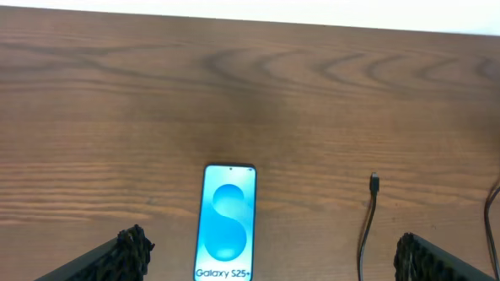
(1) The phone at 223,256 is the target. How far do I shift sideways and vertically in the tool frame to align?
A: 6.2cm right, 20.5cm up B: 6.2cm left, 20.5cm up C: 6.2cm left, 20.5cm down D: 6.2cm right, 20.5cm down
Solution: C
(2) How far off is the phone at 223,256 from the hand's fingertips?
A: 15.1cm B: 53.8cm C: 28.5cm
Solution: C
